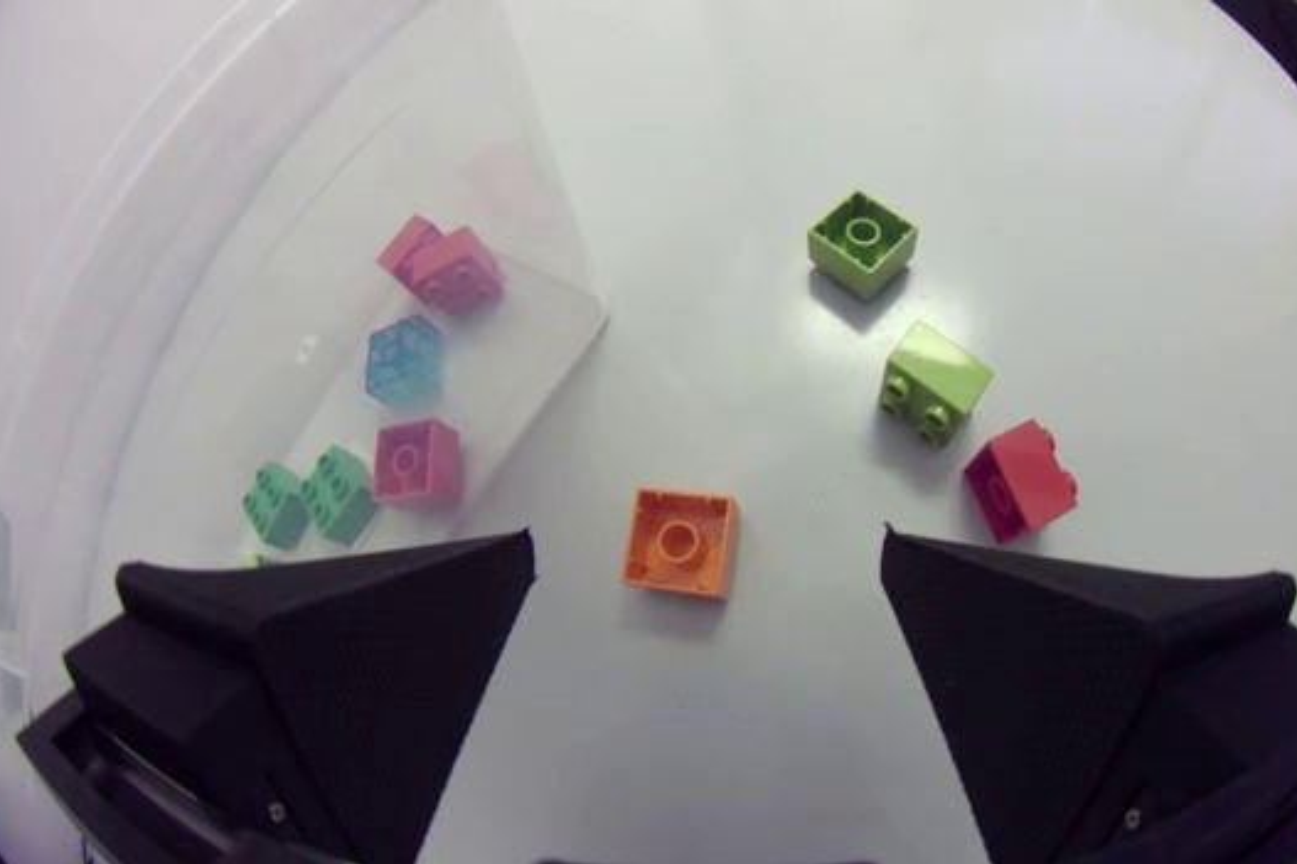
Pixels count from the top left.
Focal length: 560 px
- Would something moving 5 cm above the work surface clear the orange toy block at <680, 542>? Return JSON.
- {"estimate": true}
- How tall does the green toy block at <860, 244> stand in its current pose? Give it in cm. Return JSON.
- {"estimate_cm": 2.3}
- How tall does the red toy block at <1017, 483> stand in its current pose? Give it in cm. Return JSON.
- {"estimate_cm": 3.1}
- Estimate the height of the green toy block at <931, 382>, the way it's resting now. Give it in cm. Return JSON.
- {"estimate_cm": 3.1}
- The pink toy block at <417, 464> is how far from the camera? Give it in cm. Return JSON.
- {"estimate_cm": 17.1}
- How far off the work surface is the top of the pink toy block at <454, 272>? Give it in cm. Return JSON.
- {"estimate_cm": 9.7}
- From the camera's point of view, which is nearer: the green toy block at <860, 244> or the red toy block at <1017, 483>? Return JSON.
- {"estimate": "red toy block"}
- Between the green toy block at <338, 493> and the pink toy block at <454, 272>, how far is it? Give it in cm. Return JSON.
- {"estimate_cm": 7.6}
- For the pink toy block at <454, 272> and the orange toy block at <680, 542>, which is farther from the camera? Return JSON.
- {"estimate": "orange toy block"}
